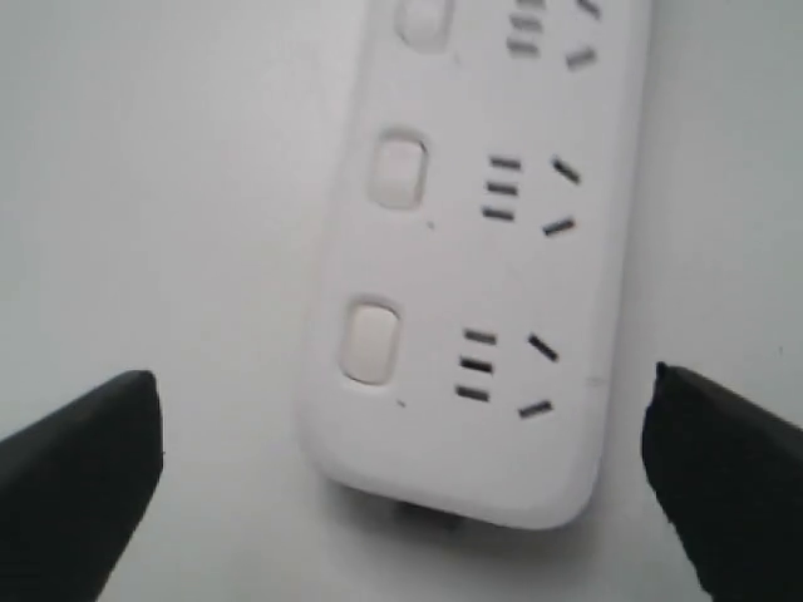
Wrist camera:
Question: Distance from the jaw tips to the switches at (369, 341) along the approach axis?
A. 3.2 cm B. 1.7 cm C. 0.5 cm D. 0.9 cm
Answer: A

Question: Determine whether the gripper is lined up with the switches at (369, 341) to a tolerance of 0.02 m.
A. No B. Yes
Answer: B

